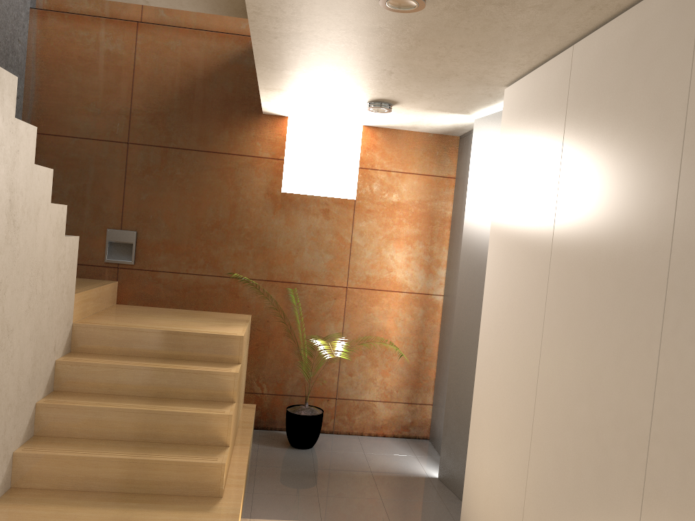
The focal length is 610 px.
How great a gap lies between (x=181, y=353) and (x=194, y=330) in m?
0.17

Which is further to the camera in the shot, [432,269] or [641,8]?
[432,269]

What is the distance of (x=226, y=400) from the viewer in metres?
3.63

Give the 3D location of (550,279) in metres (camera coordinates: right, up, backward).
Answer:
(0.86, -0.08, -2.59)

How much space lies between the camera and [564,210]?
8.26 feet

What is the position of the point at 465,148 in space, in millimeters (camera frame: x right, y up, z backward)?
(926, 880, -4777)

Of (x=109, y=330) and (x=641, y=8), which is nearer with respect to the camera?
(x=641, y=8)

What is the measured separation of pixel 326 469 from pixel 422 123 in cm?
261

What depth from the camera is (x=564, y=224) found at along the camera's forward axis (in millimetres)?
2505

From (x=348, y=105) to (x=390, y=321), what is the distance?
70.4 inches

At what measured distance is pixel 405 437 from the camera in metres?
5.05

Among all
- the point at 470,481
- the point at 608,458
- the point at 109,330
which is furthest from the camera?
the point at 109,330

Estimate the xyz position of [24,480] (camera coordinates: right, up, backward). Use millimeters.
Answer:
(-1620, -1106, -3044)

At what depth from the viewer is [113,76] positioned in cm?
467

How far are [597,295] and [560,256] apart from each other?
1.14 ft

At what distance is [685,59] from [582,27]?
2.24 ft

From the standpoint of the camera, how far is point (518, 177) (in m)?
3.05

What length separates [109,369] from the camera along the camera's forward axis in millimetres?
3550

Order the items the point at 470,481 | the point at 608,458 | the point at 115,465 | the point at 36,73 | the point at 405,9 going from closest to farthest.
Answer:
the point at 608,458 < the point at 405,9 < the point at 115,465 < the point at 470,481 < the point at 36,73

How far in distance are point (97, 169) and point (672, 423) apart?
14.0ft

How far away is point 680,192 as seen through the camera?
5.88 ft

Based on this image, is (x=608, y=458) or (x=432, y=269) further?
(x=432, y=269)

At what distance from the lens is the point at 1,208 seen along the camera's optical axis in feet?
8.78
